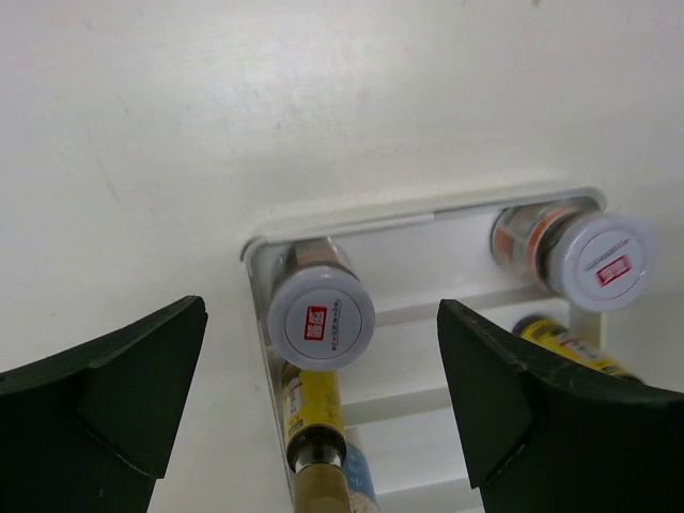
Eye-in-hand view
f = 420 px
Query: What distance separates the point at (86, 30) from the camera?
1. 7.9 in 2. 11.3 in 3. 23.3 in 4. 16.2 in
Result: 2. 11.3 in
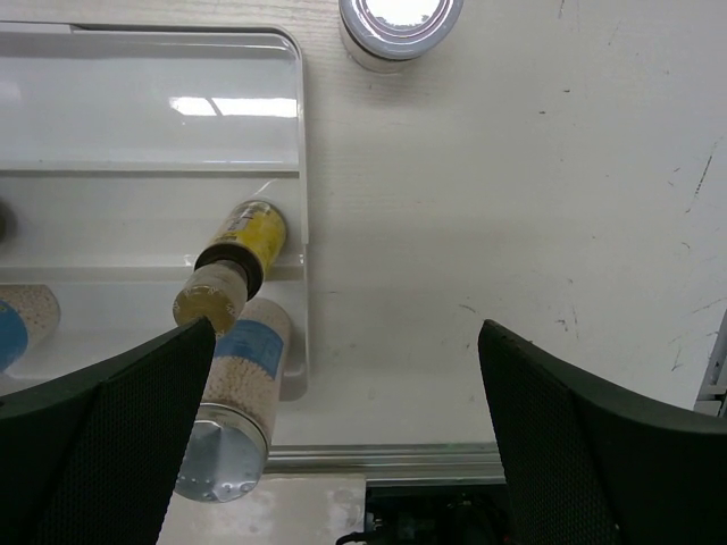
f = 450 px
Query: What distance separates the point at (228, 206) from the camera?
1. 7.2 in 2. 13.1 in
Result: 2. 13.1 in
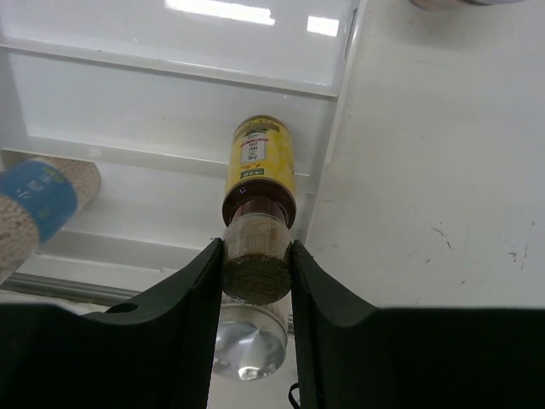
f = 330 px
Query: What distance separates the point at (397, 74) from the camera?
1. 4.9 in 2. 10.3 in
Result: 2. 10.3 in
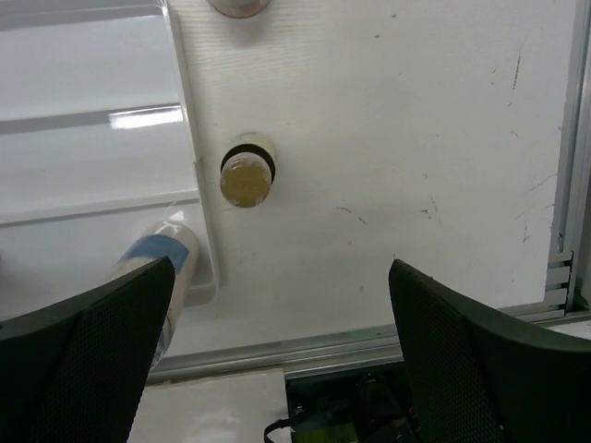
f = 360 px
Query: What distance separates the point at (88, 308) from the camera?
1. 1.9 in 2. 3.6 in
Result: 2. 3.6 in
